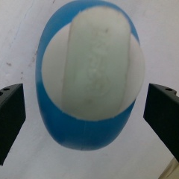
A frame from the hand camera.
Query: What's the length of the vector from the spot at (x=106, y=158) to the spot at (x=168, y=112) (millimeters)? Answer in JSON.
Result: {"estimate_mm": 192}
Query: Guess how far the spot at (x=139, y=160) is from the lens. In millimeters, please. Answer in JSON.
Result: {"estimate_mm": 262}
Query: Taking depth into account, what's the distance between the spot at (x=139, y=160) and the spot at (x=27, y=129) (millimeters)? Answer in JSON.
Result: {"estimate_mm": 181}
Query: From the camera, how far is the spot at (x=106, y=158) (millimeters)? Answer in JSON.
Result: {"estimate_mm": 258}
Query: Which lies at a shorter distance from the camera: the spot at (x=27, y=129) or the spot at (x=168, y=112)? Answer in JSON.
Result: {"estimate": "spot at (x=168, y=112)"}
